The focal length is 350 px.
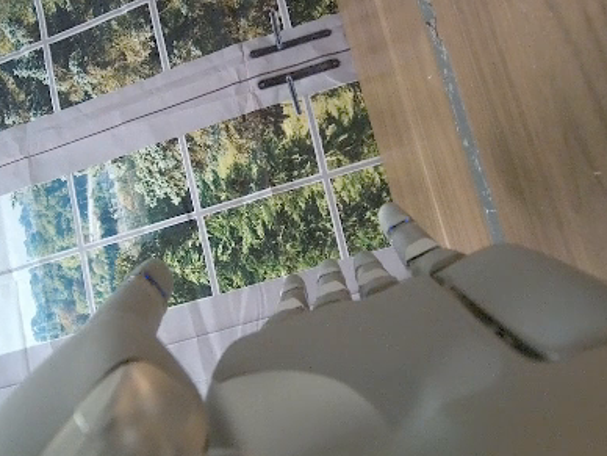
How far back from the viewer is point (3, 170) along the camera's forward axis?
524 millimetres

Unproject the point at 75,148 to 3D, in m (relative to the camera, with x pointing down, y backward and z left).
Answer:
(-0.119, -0.524, 0.370)

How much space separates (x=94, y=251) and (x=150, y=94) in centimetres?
24.4

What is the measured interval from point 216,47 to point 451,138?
1.304 feet

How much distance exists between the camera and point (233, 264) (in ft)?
1.68

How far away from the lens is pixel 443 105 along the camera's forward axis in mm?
275

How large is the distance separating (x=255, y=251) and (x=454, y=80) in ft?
1.12

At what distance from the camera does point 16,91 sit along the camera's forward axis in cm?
53.2

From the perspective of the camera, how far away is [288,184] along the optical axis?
51.5 centimetres

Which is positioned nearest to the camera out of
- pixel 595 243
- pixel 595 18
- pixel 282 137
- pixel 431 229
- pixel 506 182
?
pixel 595 18

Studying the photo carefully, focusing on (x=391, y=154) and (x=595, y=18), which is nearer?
(x=595, y=18)

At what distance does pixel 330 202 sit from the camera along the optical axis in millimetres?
517

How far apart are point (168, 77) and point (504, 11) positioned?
477 mm

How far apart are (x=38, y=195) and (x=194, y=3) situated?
37.9cm

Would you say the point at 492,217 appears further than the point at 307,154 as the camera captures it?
No

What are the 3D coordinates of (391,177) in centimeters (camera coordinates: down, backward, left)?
(-6.3, -48.5, -11.7)

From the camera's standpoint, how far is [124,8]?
20.86 inches

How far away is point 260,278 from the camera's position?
0.51 meters

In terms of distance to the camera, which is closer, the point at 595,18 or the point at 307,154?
the point at 595,18

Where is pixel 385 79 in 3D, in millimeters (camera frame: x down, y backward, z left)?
(-152, -393, -89)

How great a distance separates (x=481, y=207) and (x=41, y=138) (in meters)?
0.63

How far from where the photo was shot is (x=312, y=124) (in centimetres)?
51.7

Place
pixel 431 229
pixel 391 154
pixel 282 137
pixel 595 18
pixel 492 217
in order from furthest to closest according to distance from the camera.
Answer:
pixel 282 137, pixel 391 154, pixel 431 229, pixel 492 217, pixel 595 18
